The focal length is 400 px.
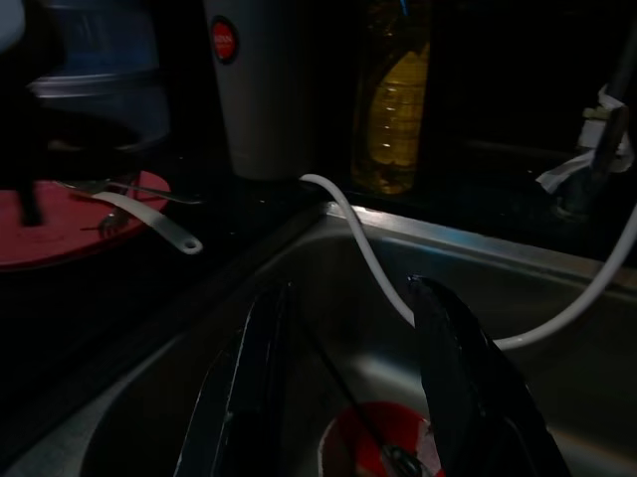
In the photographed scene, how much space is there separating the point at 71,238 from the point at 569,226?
0.471 meters

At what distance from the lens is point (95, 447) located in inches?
9.16

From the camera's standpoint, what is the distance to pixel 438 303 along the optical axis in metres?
0.091

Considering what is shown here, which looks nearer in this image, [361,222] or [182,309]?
[182,309]

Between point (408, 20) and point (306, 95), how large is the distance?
0.133 m

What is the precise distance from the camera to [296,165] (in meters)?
0.486

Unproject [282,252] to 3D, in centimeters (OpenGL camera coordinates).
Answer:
(-3.8, -2.3, -41.8)

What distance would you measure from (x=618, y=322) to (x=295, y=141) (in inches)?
14.55

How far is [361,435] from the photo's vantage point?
15.92 inches

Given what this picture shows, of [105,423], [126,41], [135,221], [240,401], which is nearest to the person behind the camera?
[240,401]

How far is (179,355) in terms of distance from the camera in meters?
0.312

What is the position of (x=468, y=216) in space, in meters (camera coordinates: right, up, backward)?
(0.157, 0.015, -0.422)

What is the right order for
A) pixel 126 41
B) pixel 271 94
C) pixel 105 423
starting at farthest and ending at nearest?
pixel 126 41 → pixel 271 94 → pixel 105 423

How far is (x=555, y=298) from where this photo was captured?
1.246ft

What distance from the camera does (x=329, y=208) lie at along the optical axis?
0.480 meters

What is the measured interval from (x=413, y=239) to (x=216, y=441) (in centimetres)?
38.5

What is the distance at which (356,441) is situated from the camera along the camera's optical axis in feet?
1.332

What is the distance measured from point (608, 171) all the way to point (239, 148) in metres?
0.372

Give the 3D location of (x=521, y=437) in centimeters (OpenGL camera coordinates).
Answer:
(3.2, -3.3, -6.3)

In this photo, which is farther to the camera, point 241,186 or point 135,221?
point 241,186

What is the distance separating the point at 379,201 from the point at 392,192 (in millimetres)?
24

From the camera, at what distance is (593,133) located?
361mm

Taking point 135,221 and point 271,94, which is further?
point 271,94
